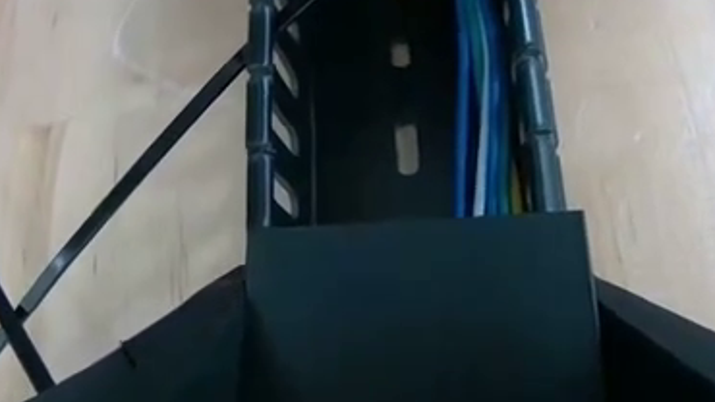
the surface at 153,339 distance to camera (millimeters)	77
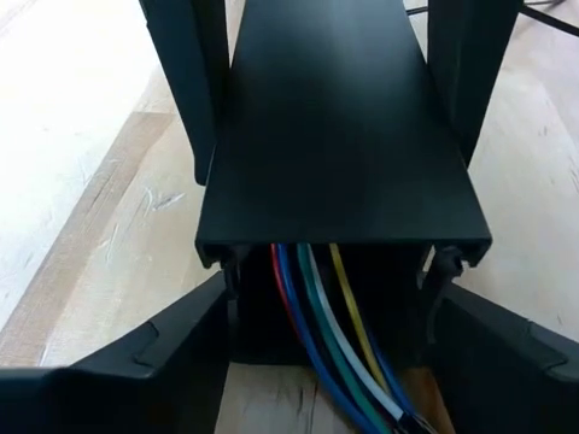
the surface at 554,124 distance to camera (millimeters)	151
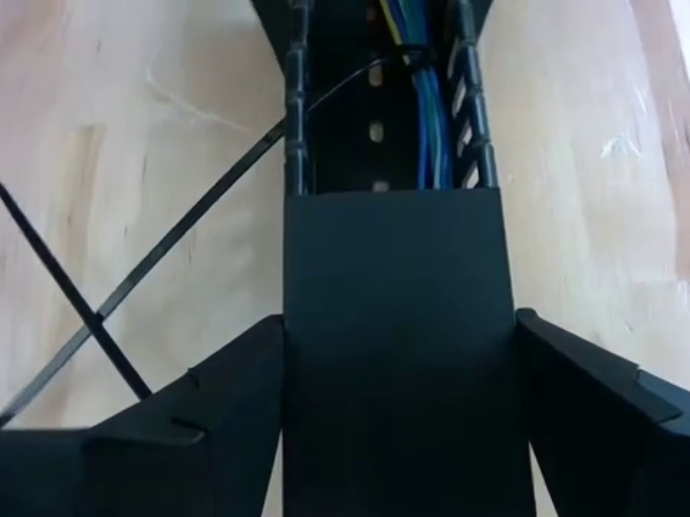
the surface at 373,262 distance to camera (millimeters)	92
